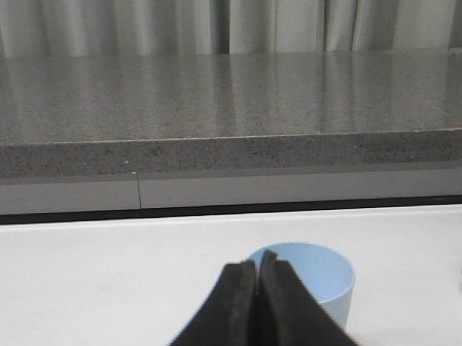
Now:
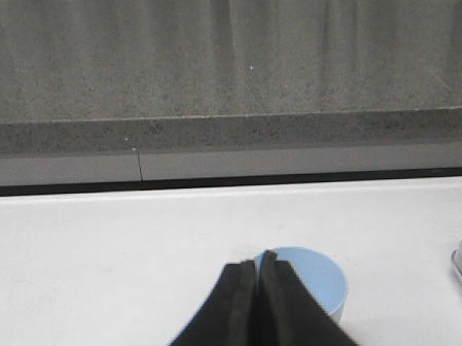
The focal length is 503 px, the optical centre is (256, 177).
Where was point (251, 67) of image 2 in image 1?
[251, 102]
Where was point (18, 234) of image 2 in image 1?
[10, 256]
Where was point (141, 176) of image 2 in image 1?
[140, 204]
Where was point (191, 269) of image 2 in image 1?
[190, 286]
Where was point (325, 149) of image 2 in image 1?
[327, 174]
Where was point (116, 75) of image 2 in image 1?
[119, 109]
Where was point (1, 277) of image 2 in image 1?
out of view
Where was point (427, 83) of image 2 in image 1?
[426, 112]
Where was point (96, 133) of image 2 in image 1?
[96, 155]
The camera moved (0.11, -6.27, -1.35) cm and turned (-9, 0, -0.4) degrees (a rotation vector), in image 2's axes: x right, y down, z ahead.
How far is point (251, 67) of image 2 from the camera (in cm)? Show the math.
Same point in image 1: (251, 102)
Lens distortion: small
Corrected for the turn = (251, 102) rotated by (9, 0, 0.4) degrees = (252, 19)
Shift in y = 19 - 67 = -48 px
Pixels from centre = 19 - 177 = -158 px
Depth = (focal length * move down - pixels from centre * move ahead) / shift = (503 * (-6.27) - (-158) * (-1.35)) / (-48) = (-3153.81 - 213.3) / (-48) = -3367.11 / (-48) = 70.1 cm
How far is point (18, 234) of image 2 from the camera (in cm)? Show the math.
Same point in image 1: (10, 256)
Lens distortion: small
Corrected for the turn = (10, 256) rotated by (9, 0, 0.4) degrees = (13, 175)
Shift in y = 175 - 234 = -59 px
Pixels from centre = 175 - 177 = -2 px
Depth = (focal length * move down - pixels from centre * move ahead) / shift = (503 * (-6.27) - (-2) * (-1.35)) / (-59) = (-3153.81 - 2.7) / (-59) = -3156.51 / (-59) = 53.5 cm
